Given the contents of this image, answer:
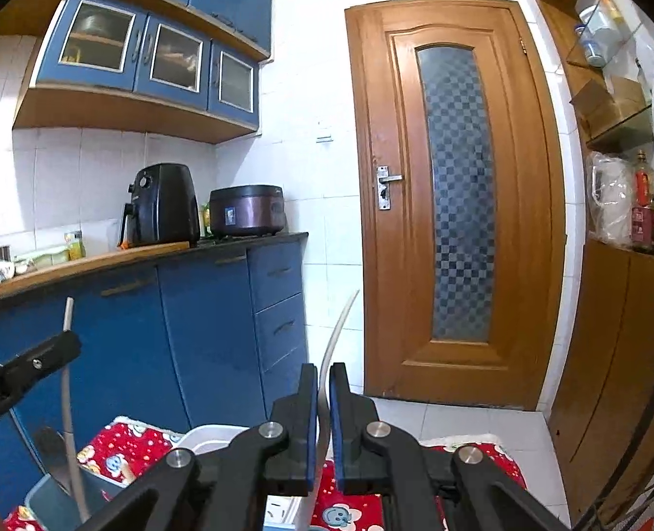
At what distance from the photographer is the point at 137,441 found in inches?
11.93

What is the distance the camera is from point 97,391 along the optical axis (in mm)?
472

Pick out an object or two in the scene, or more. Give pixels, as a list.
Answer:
- pale fork [328,354]
- blue organizer [46,504]

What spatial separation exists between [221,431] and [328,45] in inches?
60.93

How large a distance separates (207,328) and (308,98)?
1.099m

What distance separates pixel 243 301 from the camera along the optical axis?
988 mm

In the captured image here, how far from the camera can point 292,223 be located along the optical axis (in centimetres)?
138.5

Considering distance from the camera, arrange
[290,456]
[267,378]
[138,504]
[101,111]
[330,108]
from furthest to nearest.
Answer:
[330,108], [267,378], [101,111], [290,456], [138,504]

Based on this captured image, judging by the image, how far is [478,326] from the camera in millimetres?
1120

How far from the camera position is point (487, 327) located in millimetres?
1105

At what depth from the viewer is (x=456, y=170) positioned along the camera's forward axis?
3.503 feet

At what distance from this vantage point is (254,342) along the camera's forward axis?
104.6 centimetres

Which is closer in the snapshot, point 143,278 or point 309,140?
point 143,278

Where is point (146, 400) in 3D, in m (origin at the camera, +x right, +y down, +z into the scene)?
(-0.455, 0.328, 0.597)

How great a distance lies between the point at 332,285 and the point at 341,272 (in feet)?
0.243

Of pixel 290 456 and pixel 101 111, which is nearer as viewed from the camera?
pixel 290 456

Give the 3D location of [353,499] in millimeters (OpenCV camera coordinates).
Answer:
(29, 238, 238)

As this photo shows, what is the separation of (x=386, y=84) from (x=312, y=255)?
849 mm
